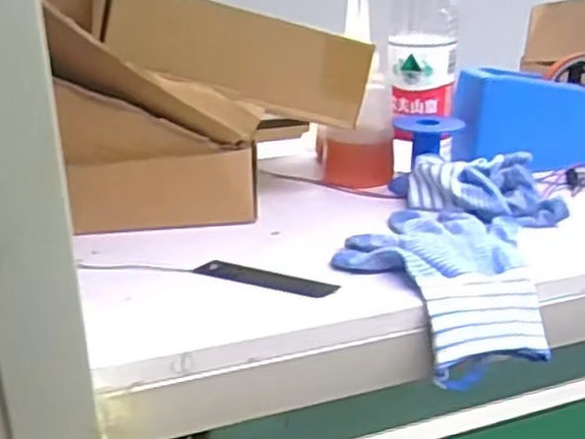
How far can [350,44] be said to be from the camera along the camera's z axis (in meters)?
0.56

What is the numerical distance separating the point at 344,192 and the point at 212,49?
187 millimetres

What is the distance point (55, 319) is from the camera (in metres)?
0.32

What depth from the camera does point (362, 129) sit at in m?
0.67

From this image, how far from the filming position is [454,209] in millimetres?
593

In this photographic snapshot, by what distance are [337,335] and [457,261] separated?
0.357 feet

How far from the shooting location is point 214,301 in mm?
462

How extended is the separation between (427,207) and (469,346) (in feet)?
0.58

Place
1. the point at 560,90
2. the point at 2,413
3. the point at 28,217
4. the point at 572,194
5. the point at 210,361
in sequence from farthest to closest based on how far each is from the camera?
1. the point at 560,90
2. the point at 572,194
3. the point at 210,361
4. the point at 2,413
5. the point at 28,217

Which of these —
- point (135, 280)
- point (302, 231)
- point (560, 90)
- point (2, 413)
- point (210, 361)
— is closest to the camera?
point (2, 413)

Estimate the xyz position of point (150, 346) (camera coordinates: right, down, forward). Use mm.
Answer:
(-81, 73, 412)

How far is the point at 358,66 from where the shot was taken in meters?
0.56

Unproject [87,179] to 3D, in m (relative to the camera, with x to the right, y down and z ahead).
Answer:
(-0.155, -0.030, 0.544)

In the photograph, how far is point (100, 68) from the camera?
499 mm

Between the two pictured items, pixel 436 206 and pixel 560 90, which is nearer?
pixel 436 206

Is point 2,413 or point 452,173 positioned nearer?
point 2,413

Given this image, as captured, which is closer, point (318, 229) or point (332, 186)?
point (318, 229)

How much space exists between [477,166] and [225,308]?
0.856ft

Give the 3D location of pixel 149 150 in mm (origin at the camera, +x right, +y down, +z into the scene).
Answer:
(-107, -52, 543)

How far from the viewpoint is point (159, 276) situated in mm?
491

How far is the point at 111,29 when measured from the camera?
50.9 cm

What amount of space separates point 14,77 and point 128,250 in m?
0.26
